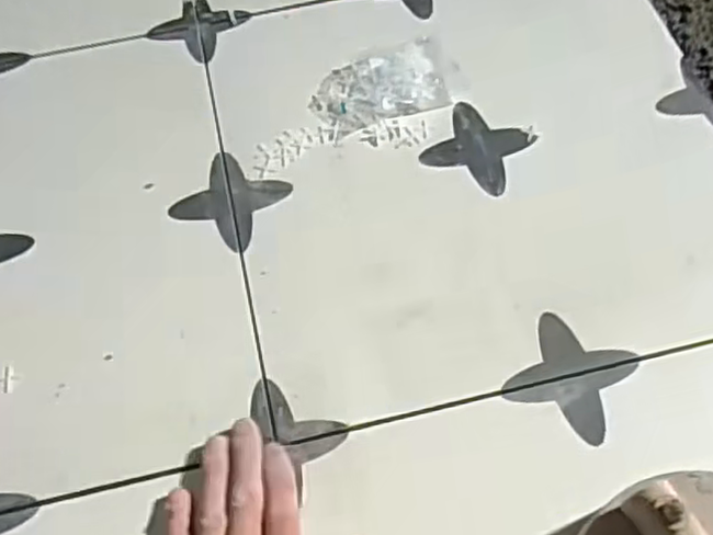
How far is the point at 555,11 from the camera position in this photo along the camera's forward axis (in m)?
0.676

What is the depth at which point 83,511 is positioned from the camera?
475mm

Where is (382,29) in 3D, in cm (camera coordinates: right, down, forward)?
(2.3, -21.3, 67.4)

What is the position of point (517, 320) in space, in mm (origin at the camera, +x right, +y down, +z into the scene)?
(113, 37, 531)

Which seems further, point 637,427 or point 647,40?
point 647,40

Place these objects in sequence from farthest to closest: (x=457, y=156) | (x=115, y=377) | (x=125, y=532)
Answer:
(x=457, y=156) > (x=115, y=377) > (x=125, y=532)

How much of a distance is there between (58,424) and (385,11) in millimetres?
444

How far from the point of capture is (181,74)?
0.661m

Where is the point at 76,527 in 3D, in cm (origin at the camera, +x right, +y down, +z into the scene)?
(-17.4, 16.2, 47.1)

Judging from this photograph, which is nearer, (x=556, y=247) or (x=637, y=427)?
(x=637, y=427)

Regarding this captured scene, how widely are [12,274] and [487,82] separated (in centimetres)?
40.6

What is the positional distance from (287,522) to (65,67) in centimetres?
45.2

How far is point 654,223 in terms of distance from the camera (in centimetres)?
55.2

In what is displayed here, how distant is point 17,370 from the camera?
1.714 ft

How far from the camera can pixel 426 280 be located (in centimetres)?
55.3

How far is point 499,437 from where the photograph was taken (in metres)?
0.481

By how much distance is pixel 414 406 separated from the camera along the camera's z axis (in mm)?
502

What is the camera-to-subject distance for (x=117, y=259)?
1.855ft

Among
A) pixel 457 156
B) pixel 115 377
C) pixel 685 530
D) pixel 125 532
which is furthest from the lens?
pixel 457 156

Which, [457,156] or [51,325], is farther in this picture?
[457,156]

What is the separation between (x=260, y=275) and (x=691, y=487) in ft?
1.023

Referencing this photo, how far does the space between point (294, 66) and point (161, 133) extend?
13.0cm

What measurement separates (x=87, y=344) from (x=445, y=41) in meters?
0.389
